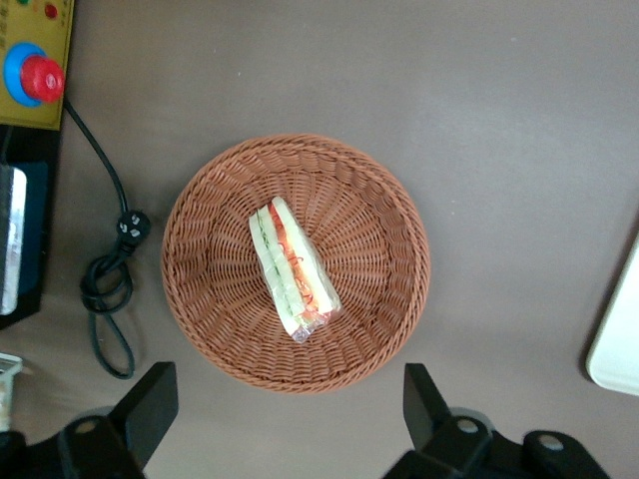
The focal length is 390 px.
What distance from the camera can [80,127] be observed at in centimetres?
44.4

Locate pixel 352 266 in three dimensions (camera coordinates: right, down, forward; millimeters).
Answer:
(36, 26, 455)

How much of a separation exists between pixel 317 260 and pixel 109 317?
0.950 ft

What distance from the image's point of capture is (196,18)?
0.420 meters

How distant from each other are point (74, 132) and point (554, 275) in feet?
1.958

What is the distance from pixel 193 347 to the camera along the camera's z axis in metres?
0.503

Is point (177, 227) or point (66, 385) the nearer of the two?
point (177, 227)

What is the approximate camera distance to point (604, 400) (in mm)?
500

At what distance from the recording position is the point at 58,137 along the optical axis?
1.445 feet

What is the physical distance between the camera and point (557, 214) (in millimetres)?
452

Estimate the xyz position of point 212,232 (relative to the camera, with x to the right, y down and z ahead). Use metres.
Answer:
(-0.130, -0.015, 0.458)

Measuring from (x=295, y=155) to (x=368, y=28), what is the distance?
0.161m

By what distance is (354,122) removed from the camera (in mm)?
438

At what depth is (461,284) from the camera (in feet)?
1.553

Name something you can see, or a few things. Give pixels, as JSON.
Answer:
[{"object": "black cable", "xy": [108, 289]}]

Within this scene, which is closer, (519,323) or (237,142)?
(237,142)

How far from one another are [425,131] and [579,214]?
207 mm

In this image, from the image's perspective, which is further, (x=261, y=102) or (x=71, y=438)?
(x=261, y=102)
